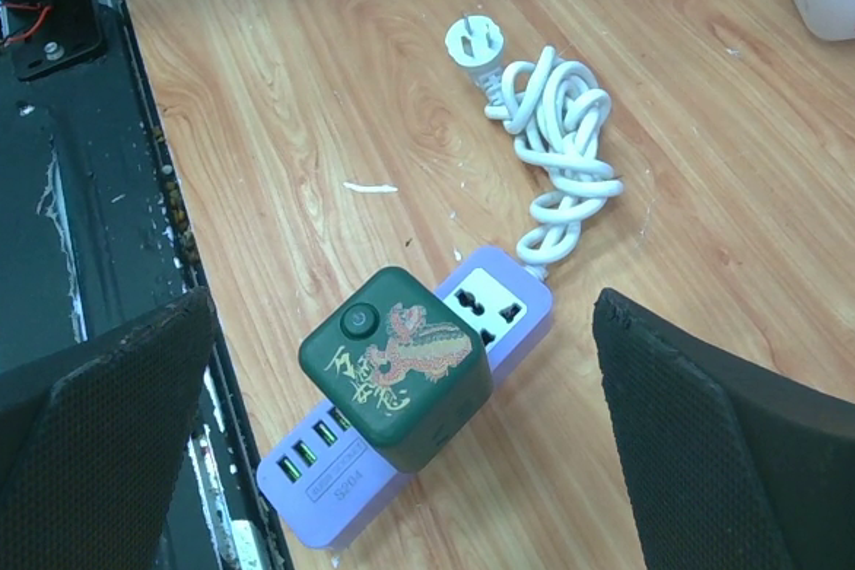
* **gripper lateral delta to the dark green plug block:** 7mm left
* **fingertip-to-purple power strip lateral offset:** 37mm left
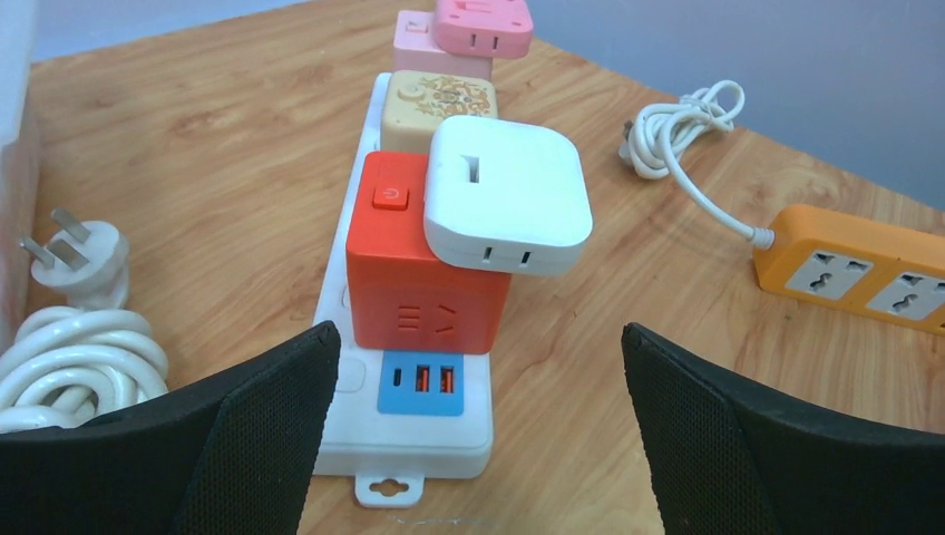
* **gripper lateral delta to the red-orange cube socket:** 19mm left
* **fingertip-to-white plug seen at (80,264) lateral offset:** 167mm left
